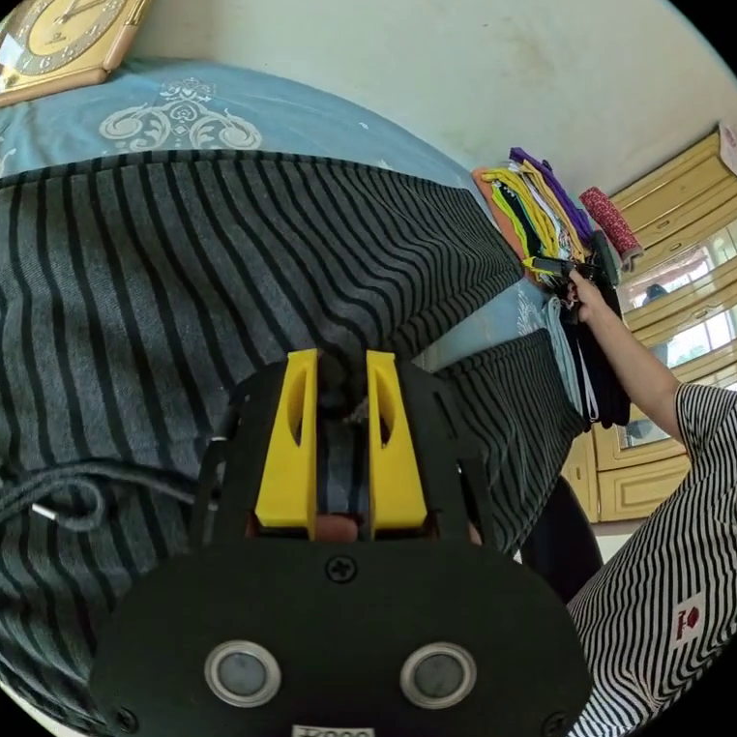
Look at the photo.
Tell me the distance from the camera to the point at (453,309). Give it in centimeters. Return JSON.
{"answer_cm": 36.8}
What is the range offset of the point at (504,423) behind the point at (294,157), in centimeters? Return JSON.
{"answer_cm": 7.7}
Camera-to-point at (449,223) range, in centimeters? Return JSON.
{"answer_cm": 45.9}
